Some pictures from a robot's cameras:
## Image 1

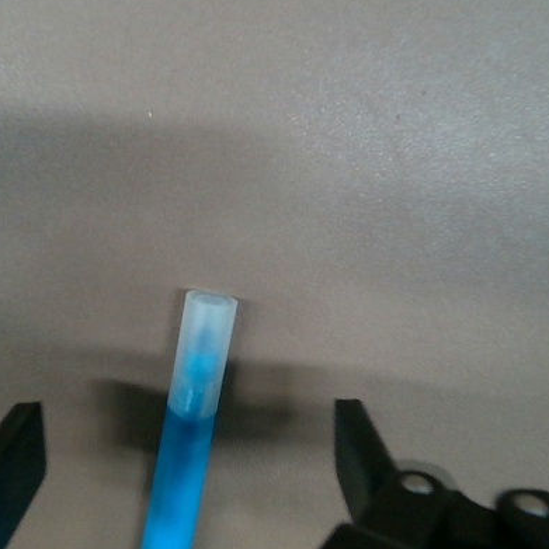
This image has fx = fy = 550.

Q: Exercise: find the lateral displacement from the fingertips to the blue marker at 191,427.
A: right: 0.1 cm
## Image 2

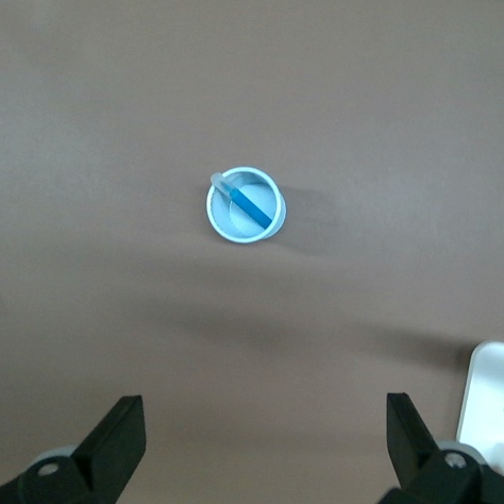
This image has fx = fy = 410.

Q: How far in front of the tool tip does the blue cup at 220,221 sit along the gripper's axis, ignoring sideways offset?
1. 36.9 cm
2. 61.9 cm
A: 1
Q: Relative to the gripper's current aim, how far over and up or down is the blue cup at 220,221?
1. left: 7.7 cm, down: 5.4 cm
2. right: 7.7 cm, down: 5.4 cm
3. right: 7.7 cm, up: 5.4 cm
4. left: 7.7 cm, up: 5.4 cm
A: 4
